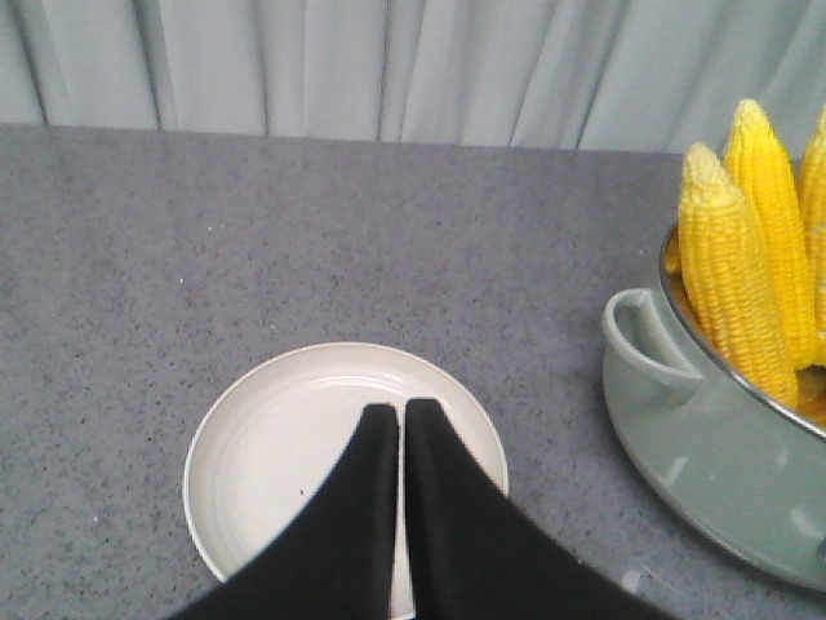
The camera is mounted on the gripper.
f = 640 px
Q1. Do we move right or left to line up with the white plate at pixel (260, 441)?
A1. Pretty sure it's left.

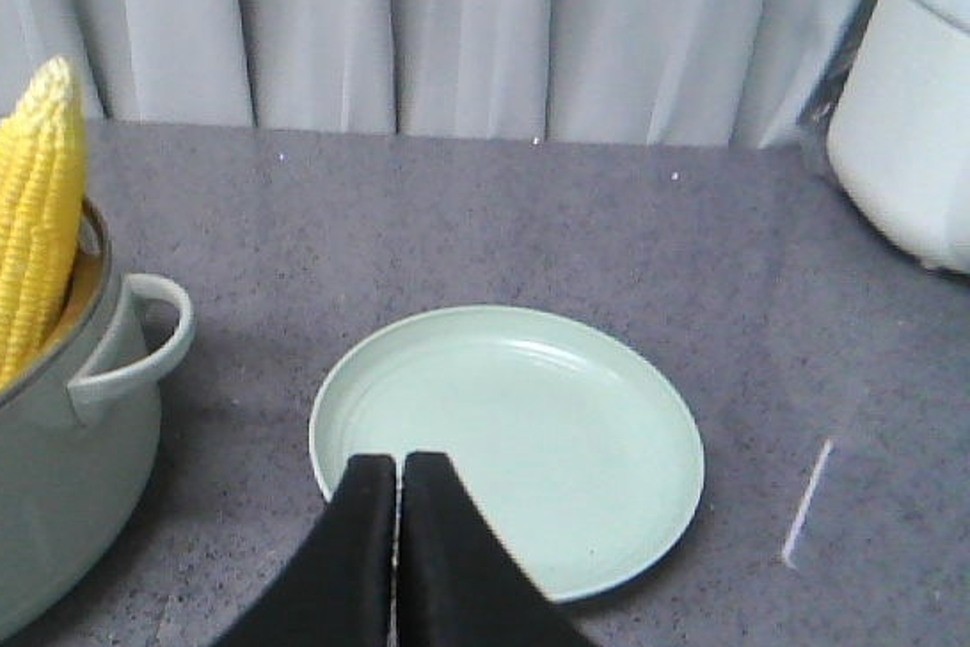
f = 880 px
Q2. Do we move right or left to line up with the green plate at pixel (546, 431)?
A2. Pretty sure it's right.

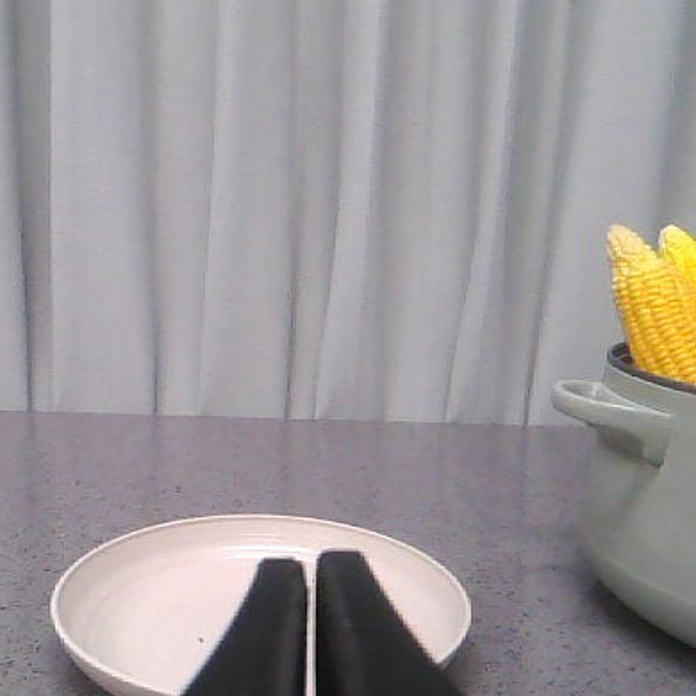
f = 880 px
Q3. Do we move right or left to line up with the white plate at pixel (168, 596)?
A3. Pretty sure it's left.

